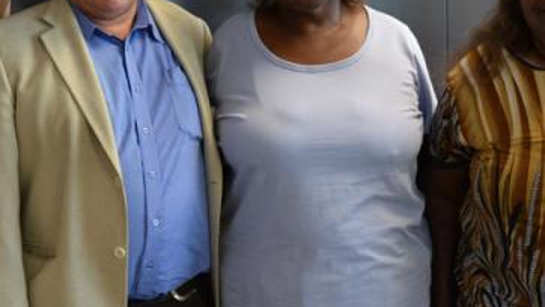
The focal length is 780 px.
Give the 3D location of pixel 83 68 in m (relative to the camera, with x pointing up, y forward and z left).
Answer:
(0.18, 1.65, 0.41)

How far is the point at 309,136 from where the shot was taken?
1751 mm

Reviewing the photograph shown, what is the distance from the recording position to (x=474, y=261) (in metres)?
1.88

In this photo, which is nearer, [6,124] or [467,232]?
[6,124]

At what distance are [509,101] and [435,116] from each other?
19cm

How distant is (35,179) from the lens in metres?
1.63

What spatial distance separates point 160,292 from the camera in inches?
68.2

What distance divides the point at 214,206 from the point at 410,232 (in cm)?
47

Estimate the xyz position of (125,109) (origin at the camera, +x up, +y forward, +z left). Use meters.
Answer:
(0.10, 1.70, 0.32)

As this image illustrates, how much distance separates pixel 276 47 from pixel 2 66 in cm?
65

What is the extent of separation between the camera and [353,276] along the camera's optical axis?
1.80m

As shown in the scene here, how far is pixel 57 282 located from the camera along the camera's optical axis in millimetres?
1627

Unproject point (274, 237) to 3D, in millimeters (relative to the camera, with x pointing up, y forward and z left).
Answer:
(-188, 1786, -3)

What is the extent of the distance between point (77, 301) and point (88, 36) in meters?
0.58

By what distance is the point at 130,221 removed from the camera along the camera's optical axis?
1.66 meters

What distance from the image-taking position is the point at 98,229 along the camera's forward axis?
162 cm

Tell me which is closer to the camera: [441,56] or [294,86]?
[294,86]

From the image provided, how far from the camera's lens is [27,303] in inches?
64.9

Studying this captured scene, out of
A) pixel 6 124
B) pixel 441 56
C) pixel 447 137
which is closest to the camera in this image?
pixel 6 124

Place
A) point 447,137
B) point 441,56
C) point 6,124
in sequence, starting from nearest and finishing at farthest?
point 6,124, point 447,137, point 441,56

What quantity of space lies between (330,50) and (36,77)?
685 mm

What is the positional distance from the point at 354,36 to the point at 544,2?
42 centimetres

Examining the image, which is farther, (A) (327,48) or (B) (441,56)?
(B) (441,56)
